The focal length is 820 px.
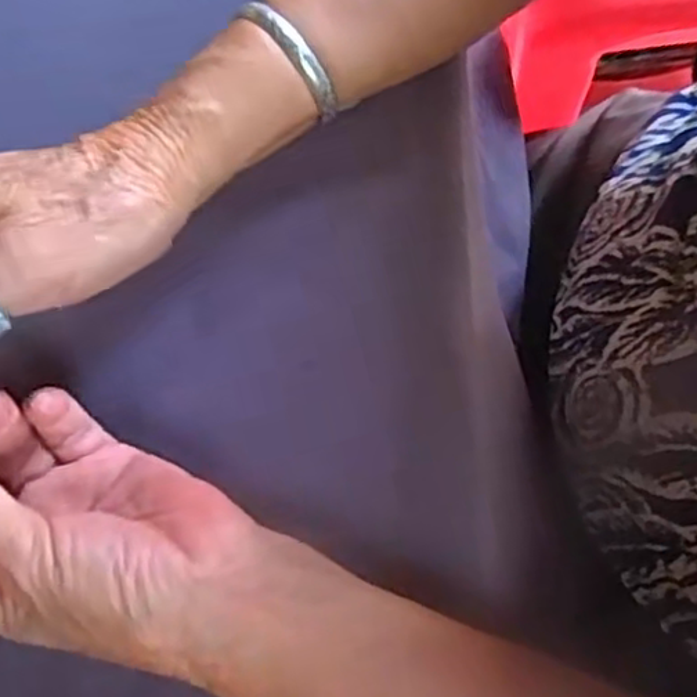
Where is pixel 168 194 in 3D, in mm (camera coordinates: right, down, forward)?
(-61, -54, 296)

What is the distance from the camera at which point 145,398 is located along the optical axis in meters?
0.356

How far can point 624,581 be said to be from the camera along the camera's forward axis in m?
0.368

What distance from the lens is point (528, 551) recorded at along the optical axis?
32.6 centimetres

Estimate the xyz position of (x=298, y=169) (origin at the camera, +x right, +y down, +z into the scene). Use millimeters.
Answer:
(-20, -78, 357)

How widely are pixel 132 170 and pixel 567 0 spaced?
23.8 cm

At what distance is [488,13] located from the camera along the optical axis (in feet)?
1.117

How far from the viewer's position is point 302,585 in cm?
29.9

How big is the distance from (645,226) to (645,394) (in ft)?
0.246

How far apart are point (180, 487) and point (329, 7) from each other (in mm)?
191

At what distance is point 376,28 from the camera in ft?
1.055

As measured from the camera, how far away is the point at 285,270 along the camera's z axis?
350 mm

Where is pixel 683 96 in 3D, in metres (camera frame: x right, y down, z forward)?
(0.171, -0.129, 0.392)

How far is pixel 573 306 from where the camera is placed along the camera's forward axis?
378 millimetres

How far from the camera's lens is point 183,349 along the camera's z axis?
354mm

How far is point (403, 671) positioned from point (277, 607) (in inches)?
1.88
